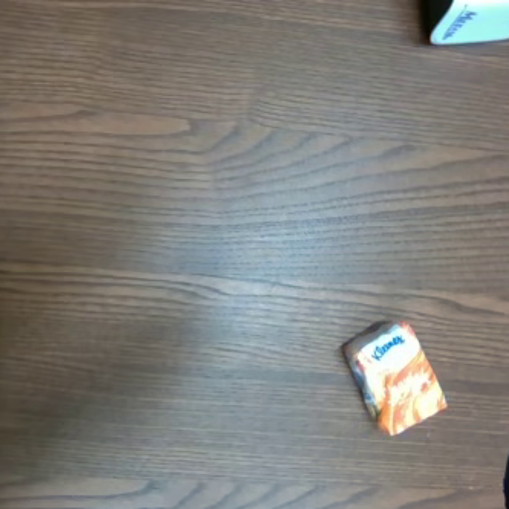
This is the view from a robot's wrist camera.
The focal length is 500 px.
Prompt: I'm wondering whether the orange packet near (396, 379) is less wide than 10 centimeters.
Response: yes

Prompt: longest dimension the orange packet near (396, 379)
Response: around 7.8 centimeters

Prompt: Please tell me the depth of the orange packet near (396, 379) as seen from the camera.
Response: Somewhere near 37.5 centimeters.

